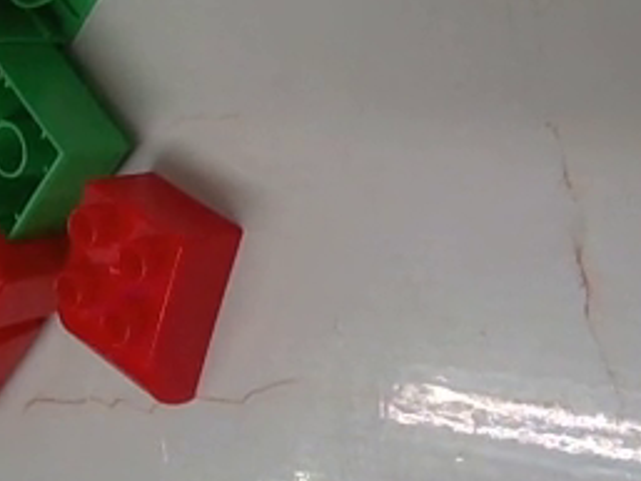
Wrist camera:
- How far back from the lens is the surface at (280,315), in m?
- 0.225m
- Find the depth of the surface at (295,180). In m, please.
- 0.216m
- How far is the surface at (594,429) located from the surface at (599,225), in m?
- 0.039m
